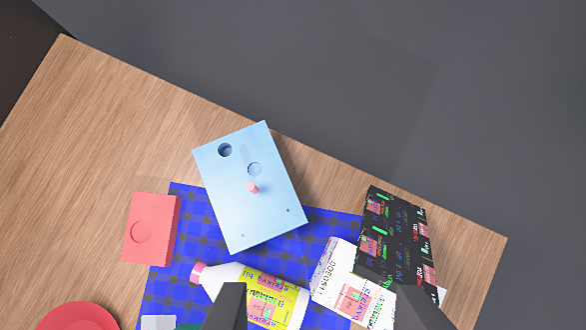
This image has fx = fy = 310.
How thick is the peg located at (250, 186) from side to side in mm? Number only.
11
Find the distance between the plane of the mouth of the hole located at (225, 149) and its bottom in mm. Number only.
27
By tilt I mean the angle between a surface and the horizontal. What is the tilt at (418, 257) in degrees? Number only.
53
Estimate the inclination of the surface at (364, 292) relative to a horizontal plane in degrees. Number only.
0
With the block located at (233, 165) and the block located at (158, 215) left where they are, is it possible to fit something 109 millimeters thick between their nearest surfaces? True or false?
False
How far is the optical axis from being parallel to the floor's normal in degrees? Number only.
12
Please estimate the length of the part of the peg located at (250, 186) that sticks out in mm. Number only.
42
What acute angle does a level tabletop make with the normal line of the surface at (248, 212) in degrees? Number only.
90
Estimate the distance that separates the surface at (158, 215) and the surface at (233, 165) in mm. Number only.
148
